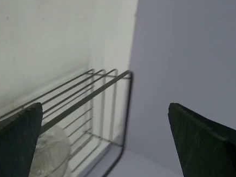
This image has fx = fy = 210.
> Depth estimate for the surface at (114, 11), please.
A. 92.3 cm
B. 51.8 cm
B. 51.8 cm
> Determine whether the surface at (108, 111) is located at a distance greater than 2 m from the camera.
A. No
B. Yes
A. No
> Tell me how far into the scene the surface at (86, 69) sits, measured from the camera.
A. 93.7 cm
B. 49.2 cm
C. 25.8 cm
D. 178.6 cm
B. 49.2 cm
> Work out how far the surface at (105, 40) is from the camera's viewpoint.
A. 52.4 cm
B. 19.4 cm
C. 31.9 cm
A. 52.4 cm
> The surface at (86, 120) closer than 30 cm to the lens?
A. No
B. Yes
A. No
